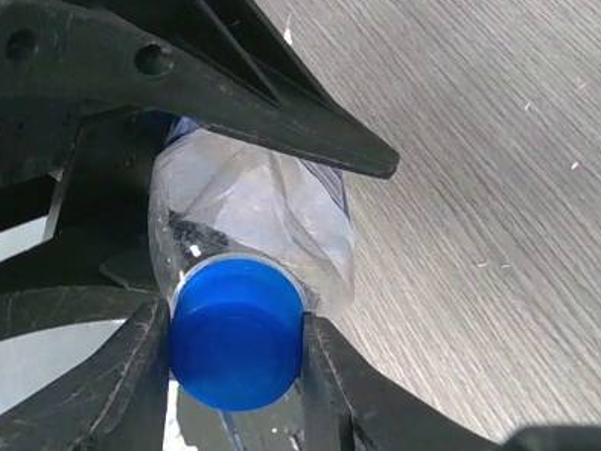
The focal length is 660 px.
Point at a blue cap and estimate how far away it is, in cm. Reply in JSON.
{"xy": [238, 313], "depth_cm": 13.5}
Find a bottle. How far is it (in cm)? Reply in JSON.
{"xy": [251, 223], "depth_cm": 16.6}
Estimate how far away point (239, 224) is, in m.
0.166
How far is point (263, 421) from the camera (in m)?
0.381
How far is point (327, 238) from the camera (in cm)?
18.1
